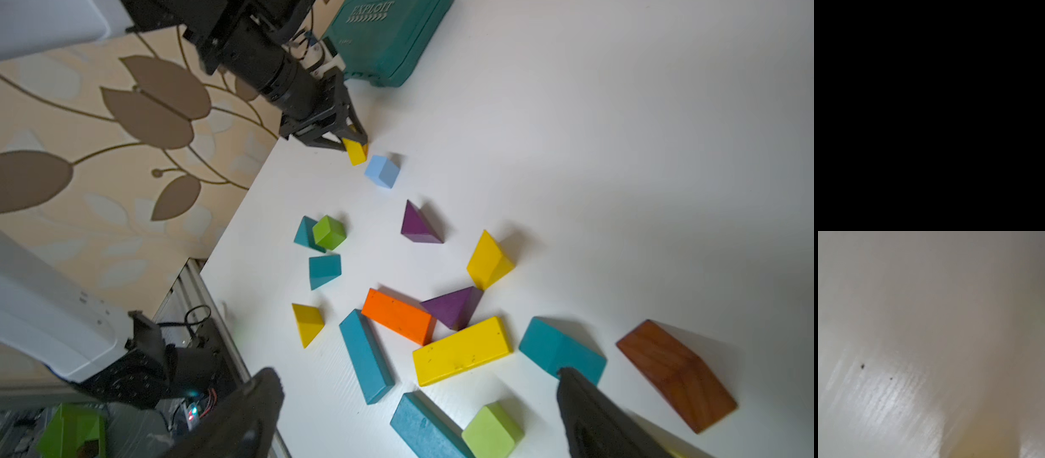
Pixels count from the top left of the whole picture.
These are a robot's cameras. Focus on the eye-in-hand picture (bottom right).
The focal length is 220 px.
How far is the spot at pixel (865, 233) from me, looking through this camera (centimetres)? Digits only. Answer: 8.1
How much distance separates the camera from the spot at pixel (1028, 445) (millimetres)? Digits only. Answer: 87
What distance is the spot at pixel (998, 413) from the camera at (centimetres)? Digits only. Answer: 8.6
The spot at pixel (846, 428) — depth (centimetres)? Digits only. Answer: 10.3
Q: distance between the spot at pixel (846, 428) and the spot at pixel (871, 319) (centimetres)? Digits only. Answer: 4.8
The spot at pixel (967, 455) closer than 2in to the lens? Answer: No
